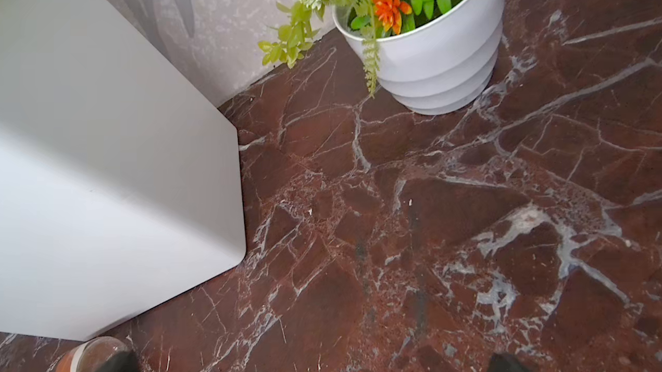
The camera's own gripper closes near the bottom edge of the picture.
Measured from the fingertips in the gripper frame, the flower pot at <436, 62> lies 9.9cm right, 3.6cm up and 20.2cm forward.
The along-axis distance from the fingertips to the bottle at <78, 363> works out to 16.4cm.
The left/right displacement of the bottle at <78, 363> relative to the tool tip is 21.7cm left.
